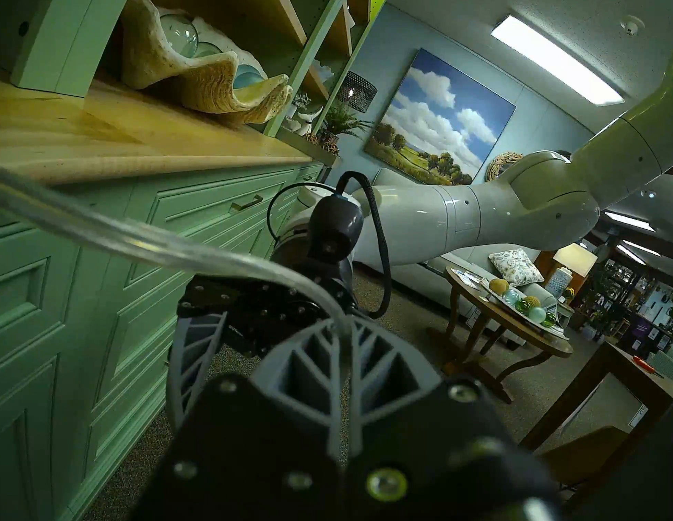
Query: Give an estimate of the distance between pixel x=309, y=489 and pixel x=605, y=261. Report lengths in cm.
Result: ~656.2 cm
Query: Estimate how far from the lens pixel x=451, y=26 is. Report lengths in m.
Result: ~2.927 m
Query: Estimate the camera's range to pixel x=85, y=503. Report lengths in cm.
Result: ~56.8 cm
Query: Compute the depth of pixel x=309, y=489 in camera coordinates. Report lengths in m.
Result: ~0.056 m
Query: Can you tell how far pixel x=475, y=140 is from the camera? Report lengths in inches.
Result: ~134.1 in
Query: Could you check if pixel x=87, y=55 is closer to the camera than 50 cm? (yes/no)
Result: yes
